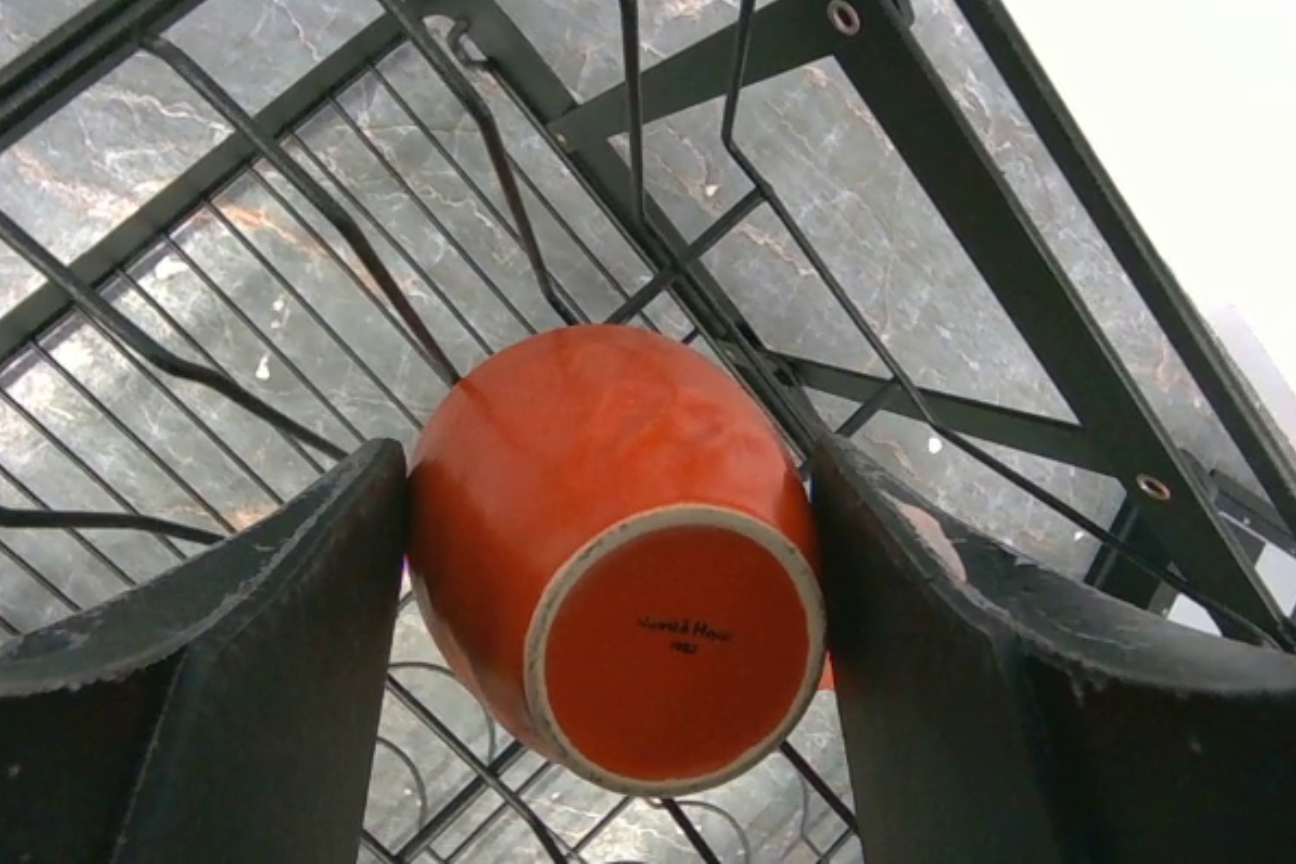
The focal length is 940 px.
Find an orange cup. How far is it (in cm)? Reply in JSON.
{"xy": [611, 522], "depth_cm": 10.7}
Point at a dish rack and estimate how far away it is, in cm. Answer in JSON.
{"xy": [426, 207], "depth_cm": 34.4}
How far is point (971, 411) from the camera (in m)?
0.21
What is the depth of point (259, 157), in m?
0.33
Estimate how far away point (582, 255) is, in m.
0.35
